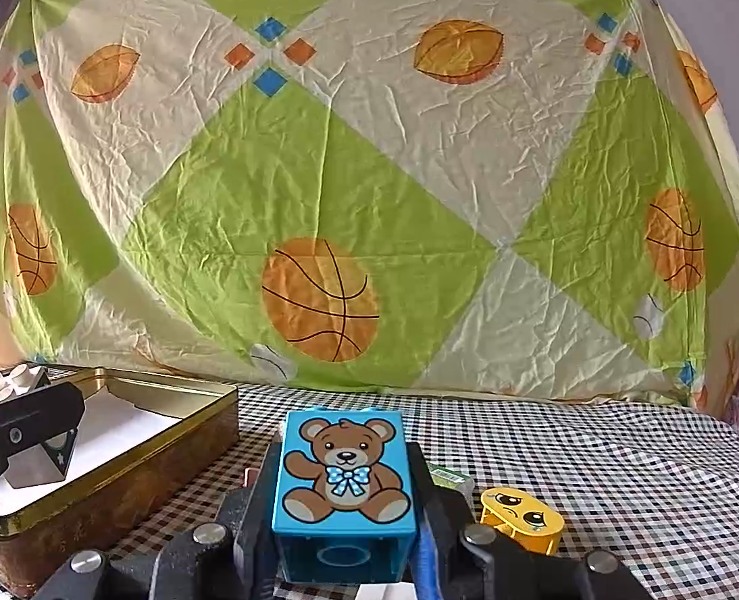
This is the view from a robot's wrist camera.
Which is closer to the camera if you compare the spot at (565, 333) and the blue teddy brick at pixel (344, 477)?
blue teddy brick at pixel (344, 477)
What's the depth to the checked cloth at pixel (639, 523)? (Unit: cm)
22.8
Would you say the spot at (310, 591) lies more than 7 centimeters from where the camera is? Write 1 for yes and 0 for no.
1
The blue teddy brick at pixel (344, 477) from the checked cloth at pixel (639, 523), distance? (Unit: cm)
28.1
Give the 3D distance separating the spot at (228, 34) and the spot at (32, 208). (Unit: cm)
43.0
